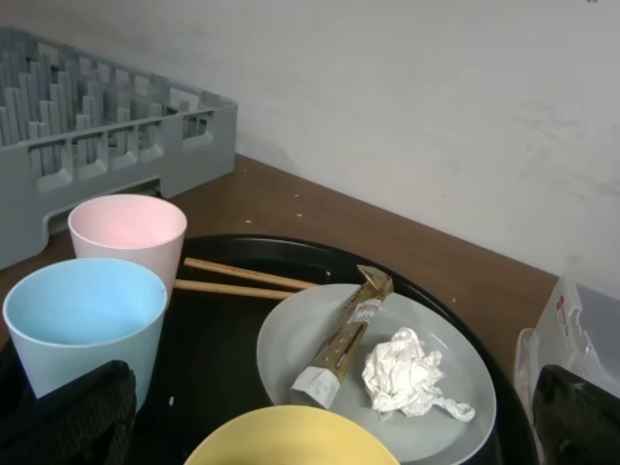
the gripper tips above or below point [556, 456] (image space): above
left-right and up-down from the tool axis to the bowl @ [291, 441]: left 0.024 m, down 0.139 m
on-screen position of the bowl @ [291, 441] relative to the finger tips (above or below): below
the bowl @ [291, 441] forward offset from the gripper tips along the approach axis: 0.097 m
